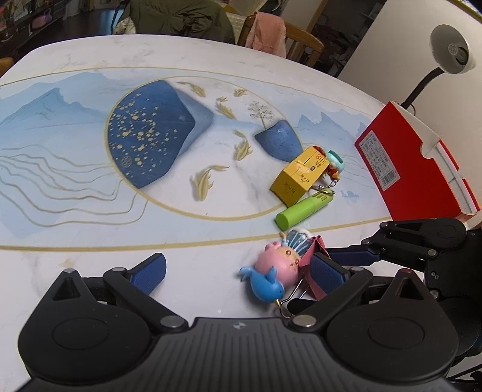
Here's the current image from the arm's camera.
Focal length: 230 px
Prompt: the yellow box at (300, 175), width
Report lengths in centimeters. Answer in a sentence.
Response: The span of the yellow box at (300, 175) from edge to edge is 3 cm.

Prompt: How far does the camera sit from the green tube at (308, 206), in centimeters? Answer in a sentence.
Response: From the look of it, the green tube at (308, 206) is 22 cm from the camera.

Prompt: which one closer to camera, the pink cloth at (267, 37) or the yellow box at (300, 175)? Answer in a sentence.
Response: Of the two, the pink cloth at (267, 37) and the yellow box at (300, 175), the one nearest the camera is the yellow box.

